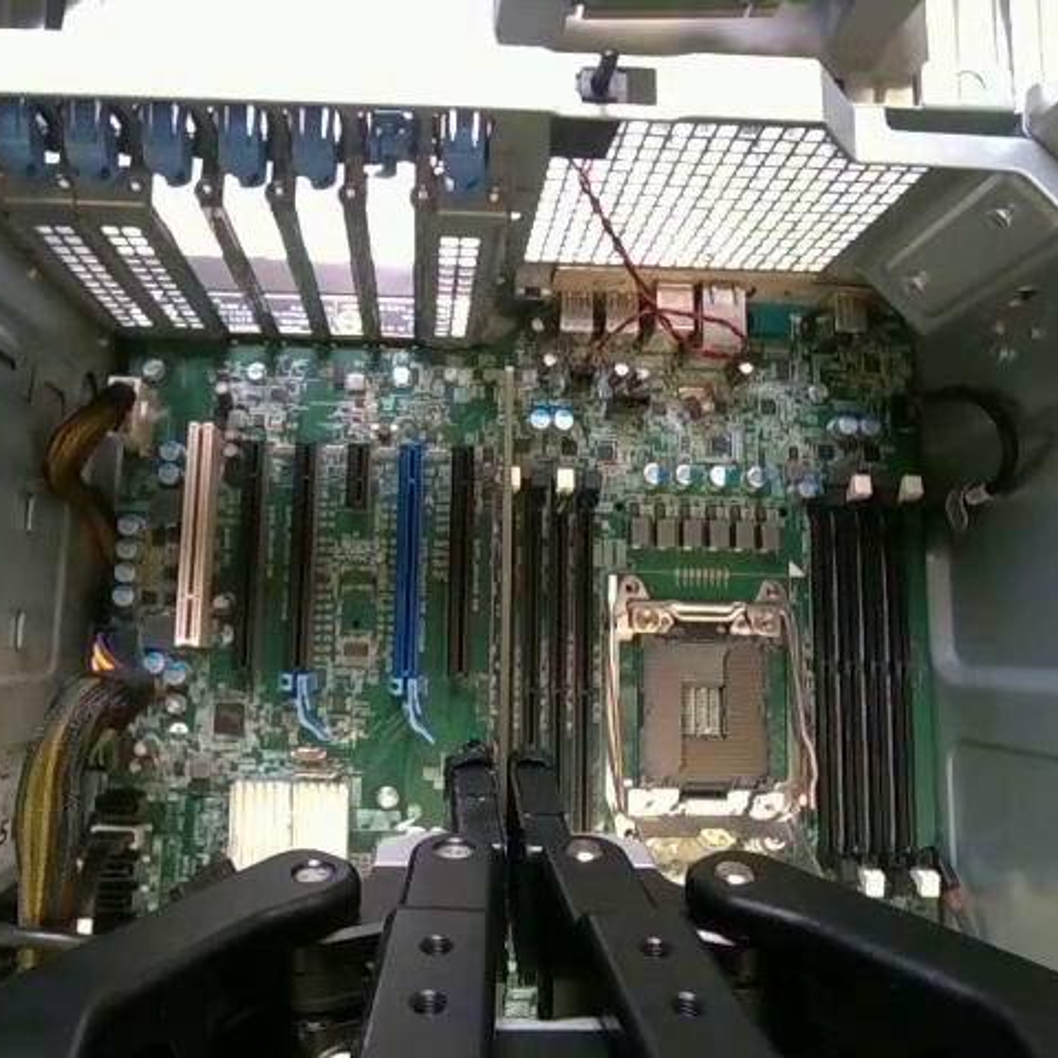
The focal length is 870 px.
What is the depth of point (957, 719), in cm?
32.5
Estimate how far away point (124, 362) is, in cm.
35.2
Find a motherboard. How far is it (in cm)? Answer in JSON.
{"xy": [395, 556], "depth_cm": 33.4}
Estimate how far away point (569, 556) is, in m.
0.341
